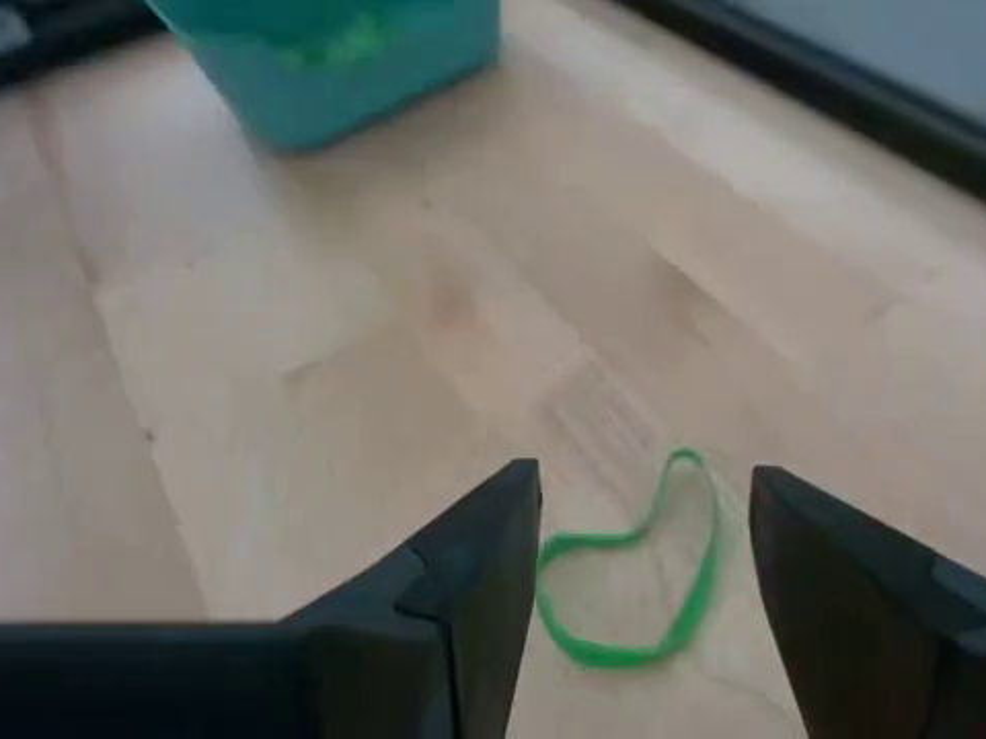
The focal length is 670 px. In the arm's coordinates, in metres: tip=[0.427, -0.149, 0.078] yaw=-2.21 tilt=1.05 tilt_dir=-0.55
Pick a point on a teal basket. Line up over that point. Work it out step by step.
Teal basket: pixel (313, 64)
Where the gripper would land: (672, 640)
Gap right in the image ≈ -0.137 m
Gap up in the image ≈ 0.231 m
Image right, in the arm's axes = (cos(yaw), sin(yaw)) = (cos(-2.21), sin(-2.21)) = (-0.597, -0.803)
Image up, in the arm's axes = (-sin(yaw), cos(yaw)) = (0.803, -0.597)
Move = gap right × image right + gap up × image up = -0.137 × (-0.597, -0.803) + 0.231 × (0.803, -0.597) = (0.267, -0.028) m
Goal = tip + move = (0.427, -0.149) + (0.267, -0.028) = (0.694, -0.177) m
Distance to move = √(0.267² + (-0.028)²) = 0.268 m
Already lined up (within 0.02 m)? 0.268 ≥ 0.02, so no
